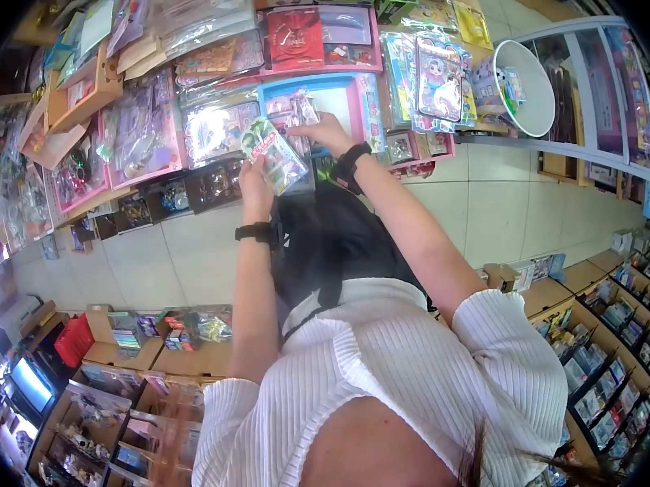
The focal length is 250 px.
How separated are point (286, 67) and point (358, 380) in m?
0.502

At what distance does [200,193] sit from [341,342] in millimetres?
1137

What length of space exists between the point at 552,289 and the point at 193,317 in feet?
9.559

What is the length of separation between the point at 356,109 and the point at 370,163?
0.171 metres

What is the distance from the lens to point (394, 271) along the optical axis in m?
0.417

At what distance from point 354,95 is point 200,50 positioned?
0.318 metres

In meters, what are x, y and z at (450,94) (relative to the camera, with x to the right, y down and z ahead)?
(0.245, -0.294, 0.383)

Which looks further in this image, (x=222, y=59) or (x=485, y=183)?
(x=485, y=183)

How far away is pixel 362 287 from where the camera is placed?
1.261ft

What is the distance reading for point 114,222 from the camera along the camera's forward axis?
3.207 feet

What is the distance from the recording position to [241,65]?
0.363 meters

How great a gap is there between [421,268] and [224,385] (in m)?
0.295

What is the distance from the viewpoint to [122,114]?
0.335m

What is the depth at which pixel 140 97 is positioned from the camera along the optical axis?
34.3 cm

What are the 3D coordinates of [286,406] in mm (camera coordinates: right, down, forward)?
(-33, 142, 184)

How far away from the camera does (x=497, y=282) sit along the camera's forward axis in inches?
52.28

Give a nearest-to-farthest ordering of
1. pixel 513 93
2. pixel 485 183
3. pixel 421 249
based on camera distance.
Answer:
1. pixel 421 249
2. pixel 513 93
3. pixel 485 183

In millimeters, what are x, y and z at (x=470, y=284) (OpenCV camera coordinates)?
(175, 49, 262)

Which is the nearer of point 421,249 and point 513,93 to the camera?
point 421,249

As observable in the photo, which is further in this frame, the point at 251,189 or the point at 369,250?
the point at 369,250

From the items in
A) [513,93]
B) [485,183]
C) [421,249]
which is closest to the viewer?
[421,249]

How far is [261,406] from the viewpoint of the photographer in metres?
0.193

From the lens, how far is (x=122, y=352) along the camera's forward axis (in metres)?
1.189
